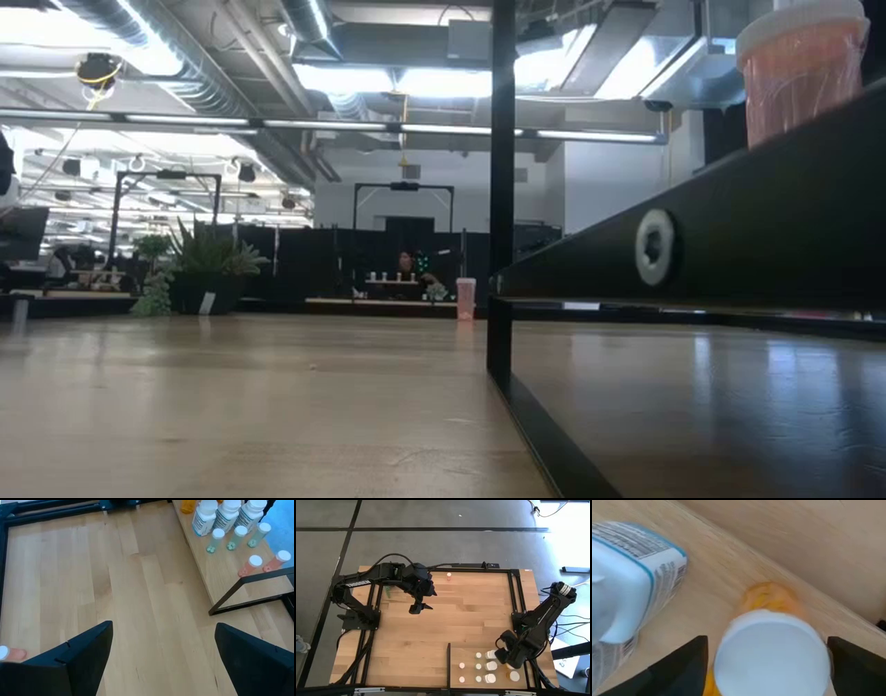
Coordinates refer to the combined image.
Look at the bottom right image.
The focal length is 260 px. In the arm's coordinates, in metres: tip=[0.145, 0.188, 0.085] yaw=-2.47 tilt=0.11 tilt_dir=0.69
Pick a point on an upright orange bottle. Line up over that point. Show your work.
Upright orange bottle: at (770, 663)
Where the gripper would land: (772, 645)
Gap right in the image ≈ -0.001 m
Gap up in the image ≈ -0.001 m
Image right, in the arm's axes = (cos(yaw), sin(yaw)) = (cos(-2.47), sin(-2.47)) = (-0.783, -0.622)
Image up, in the arm's axes = (-sin(yaw), cos(yaw)) = (0.622, -0.783)
Move = gap right × image right + gap up × image up = -0.001 × (-0.783, -0.622) + (-0.001) × (0.622, -0.783) = (0.000, 0.001) m
Target = tip + move = (0.145, 0.188) + (0.000, 0.001) = (0.145, 0.189) m
Distance to move = √(0.000² + 0.001²) = 0.001 m
Already lined up (within 0.02 m)? 0.001 < 0.02, so yes
